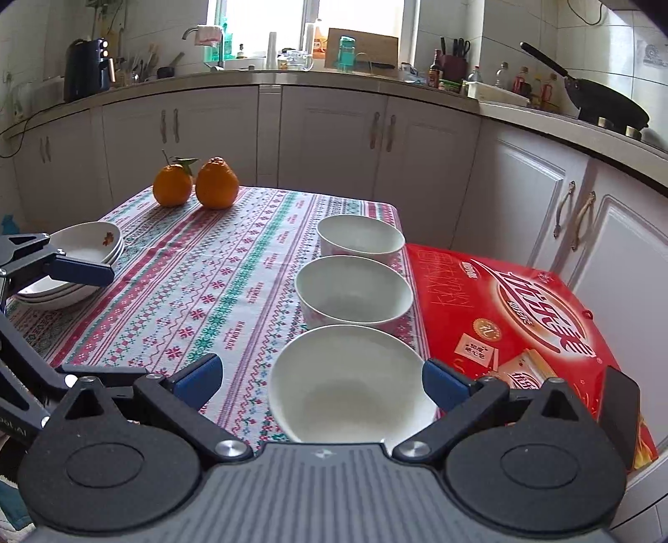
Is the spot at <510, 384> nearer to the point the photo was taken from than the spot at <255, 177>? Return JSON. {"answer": true}
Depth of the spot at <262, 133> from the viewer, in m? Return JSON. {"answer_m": 1.048}
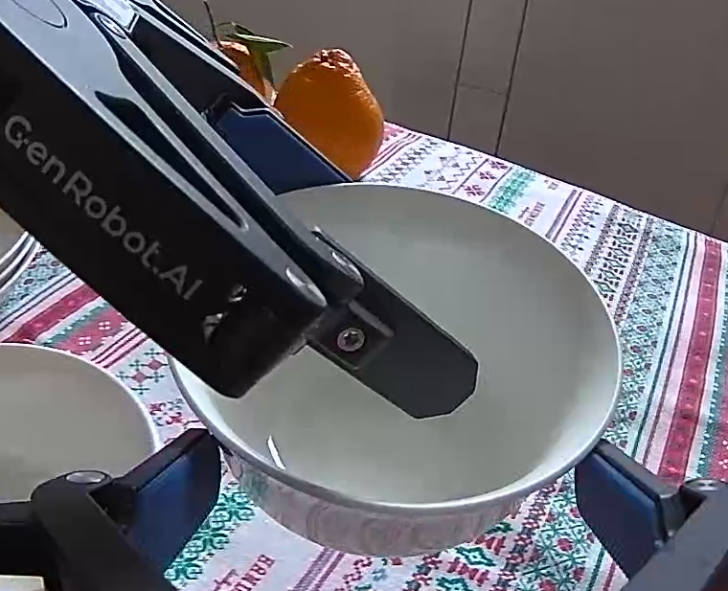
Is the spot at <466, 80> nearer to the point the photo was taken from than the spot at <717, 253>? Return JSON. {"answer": false}
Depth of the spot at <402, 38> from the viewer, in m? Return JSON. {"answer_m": 1.110}
